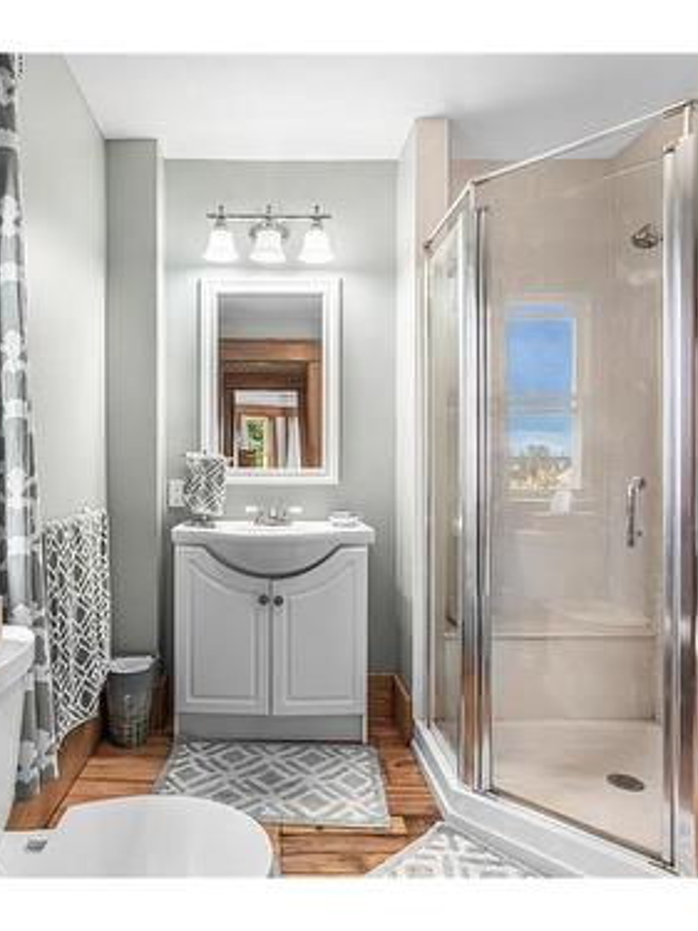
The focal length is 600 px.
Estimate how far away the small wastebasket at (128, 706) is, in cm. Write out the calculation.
Opposite edges: (133, 655), (125, 747)
Real size ≈ 34.7 cm
Apparent size = √((133 - 125)² + (747 - 655)²) = 92 px
Distance from the camera = focal length × real size / apparent size = 600 × 34.7 / 92 = 226.3 cm
